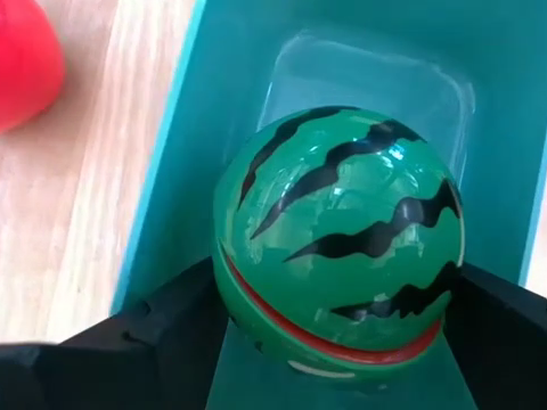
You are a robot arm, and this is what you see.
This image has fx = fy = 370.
The real-world width of the watermelon ball near 339,251 is close to 5.1 centimeters.
The small teal plastic tub near 465,66 and the watermelon ball near 339,251 sit about 10.9 centimeters from each other.
